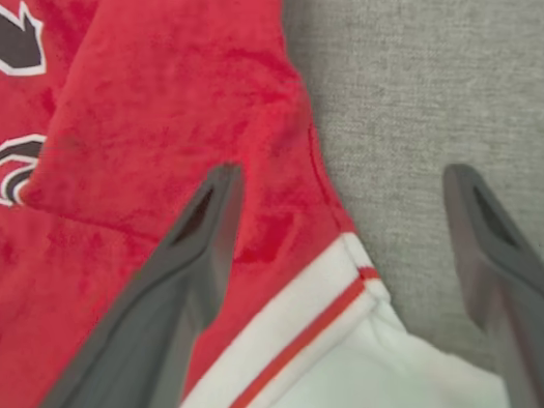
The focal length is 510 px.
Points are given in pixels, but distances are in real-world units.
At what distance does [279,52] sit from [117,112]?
4.5 cm

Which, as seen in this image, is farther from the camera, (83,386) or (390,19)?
(390,19)

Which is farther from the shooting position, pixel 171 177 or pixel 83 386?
pixel 171 177

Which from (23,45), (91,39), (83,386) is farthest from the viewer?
(23,45)

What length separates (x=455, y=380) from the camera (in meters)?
0.13

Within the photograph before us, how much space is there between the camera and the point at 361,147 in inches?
5.70

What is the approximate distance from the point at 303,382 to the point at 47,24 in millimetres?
122

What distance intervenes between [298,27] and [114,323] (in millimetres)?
111

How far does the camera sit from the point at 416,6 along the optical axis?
14.3 cm

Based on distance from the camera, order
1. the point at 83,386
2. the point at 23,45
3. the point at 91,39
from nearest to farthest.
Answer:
the point at 83,386 → the point at 91,39 → the point at 23,45

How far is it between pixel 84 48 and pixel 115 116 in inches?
0.74

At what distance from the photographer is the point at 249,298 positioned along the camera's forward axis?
0.471 ft

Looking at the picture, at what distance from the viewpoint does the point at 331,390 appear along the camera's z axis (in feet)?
0.45

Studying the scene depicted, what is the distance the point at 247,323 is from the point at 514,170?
84 mm

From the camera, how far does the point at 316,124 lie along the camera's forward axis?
150 mm

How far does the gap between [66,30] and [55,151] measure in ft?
0.12

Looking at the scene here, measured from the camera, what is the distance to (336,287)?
140 mm

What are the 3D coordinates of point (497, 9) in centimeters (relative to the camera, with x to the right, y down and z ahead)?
(6.5, -5.6, 13.5)

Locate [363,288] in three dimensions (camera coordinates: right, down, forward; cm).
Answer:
(2.5, 2.3, 13.9)

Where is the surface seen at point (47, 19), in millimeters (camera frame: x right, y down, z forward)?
(-63, -52, 145)

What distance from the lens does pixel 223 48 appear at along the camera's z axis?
13.2 cm

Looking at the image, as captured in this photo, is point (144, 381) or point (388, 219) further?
point (388, 219)

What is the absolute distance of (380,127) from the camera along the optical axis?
0.470 ft
